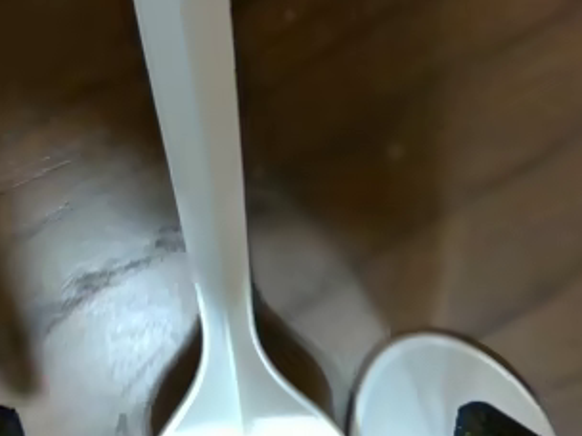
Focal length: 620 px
For the spot at pixel (519, 398) versus the spot at pixel (276, 192), the deeper object is the spot at pixel (519, 398).
For the spot at pixel (427, 354) versus the spot at pixel (52, 20), the deeper object is the spot at pixel (427, 354).
As the crow flies, the spot at pixel (276, 192) to the spot at pixel (52, 20) is 39 millimetres.
The spot at pixel (408, 215) sits 99 millimetres from the camera.
In camera coordinates, the spot at pixel (504, 148) has a depth of 97 millimetres.
